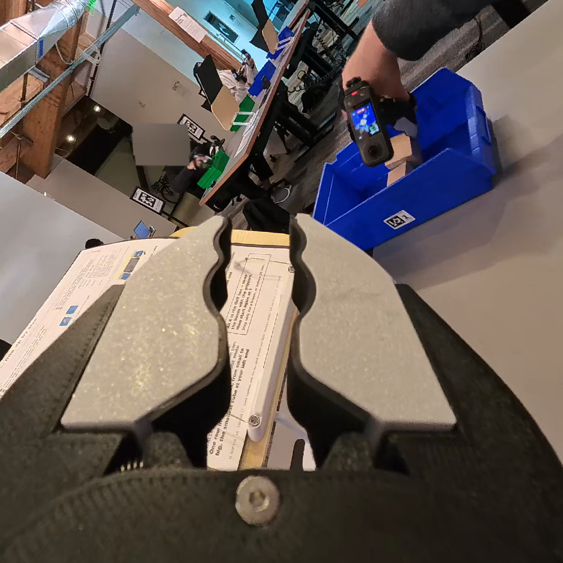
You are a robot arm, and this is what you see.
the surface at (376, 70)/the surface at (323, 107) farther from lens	surface at (323, 107)
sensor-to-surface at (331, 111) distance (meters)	3.5
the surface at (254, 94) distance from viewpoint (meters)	3.3
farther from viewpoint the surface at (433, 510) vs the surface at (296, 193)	surface at (296, 193)
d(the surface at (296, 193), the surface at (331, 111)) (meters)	1.0
